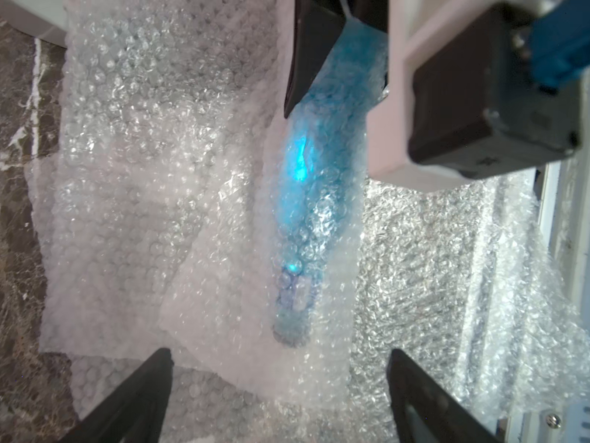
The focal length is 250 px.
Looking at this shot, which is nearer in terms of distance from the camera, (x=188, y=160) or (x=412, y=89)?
(x=412, y=89)

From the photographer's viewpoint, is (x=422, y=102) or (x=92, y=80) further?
(x=92, y=80)

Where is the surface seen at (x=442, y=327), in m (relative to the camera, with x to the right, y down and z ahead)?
(0.119, 0.080, 0.210)

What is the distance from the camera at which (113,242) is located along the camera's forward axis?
0.201 metres

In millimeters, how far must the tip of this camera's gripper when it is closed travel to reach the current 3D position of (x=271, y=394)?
133

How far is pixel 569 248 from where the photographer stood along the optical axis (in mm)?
218

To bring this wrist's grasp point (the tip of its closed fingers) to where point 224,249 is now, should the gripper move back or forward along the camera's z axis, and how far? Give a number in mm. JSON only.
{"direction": "forward", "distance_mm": 110}

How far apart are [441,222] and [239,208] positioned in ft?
0.557

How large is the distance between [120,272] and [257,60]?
0.209 meters

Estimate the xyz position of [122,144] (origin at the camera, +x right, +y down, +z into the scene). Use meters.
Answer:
(-0.151, -0.063, 0.207)

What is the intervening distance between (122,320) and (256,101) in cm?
20.8

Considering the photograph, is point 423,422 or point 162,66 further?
point 162,66

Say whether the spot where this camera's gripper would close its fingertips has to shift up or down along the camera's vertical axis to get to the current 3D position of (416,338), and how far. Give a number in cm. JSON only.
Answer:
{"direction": "down", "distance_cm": 3.8}

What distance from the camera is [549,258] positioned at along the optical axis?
8.56 inches

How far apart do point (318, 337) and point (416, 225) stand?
0.119 meters

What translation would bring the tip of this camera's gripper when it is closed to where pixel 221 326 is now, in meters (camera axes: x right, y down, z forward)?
(-0.055, 0.030, 0.106)

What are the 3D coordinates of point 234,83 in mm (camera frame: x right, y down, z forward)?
(-54, -114, 216)

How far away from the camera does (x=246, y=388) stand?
0.199 m

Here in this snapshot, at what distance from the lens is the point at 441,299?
21.2 cm

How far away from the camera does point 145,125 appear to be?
20.9cm

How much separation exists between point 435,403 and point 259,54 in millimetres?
248

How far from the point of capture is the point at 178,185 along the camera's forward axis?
207mm

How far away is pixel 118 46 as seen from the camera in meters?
0.210

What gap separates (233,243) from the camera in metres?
0.206

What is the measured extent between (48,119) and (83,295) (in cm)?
14.9
